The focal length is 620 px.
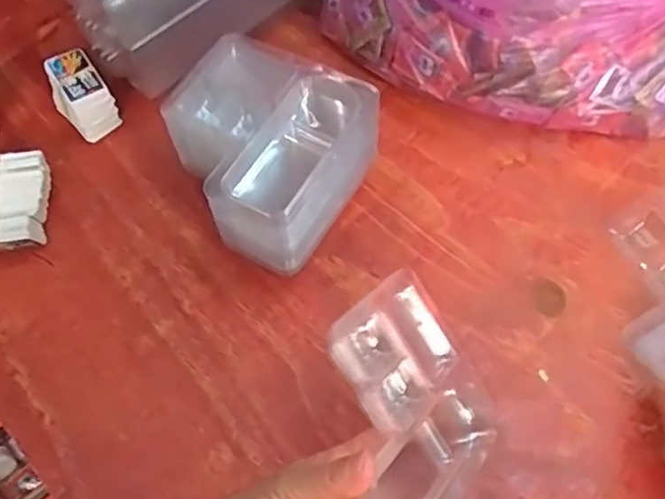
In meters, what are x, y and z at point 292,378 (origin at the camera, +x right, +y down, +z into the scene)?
(-0.027, 0.085, 0.407)

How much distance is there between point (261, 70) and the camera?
43.7 cm

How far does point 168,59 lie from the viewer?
505 millimetres

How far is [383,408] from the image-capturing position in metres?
0.343

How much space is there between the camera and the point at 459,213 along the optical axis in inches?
18.53

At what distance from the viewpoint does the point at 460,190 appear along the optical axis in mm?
482

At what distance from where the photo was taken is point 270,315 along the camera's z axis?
0.431 m

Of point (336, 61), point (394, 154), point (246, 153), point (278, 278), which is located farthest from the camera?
point (336, 61)

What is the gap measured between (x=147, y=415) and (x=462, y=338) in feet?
0.701

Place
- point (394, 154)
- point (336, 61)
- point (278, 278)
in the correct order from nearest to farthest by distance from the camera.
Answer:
point (278, 278) < point (394, 154) < point (336, 61)

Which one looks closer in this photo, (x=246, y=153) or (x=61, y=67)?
(x=246, y=153)

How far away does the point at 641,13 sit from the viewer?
42.8cm

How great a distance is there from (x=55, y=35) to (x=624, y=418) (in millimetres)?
554

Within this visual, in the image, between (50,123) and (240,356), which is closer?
(240,356)

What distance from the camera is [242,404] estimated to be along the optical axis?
1.309 feet

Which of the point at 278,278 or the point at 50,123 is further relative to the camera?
the point at 50,123

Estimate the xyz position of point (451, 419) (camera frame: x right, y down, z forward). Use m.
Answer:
(0.075, 0.108, 0.391)

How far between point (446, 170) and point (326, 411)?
0.212 m

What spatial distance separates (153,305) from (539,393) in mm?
268

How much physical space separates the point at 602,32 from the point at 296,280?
272mm

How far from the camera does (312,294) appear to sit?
0.439m

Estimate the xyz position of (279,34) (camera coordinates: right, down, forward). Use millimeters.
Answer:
(-47, -193, 560)

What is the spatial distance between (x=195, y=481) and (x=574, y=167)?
36.3 centimetres
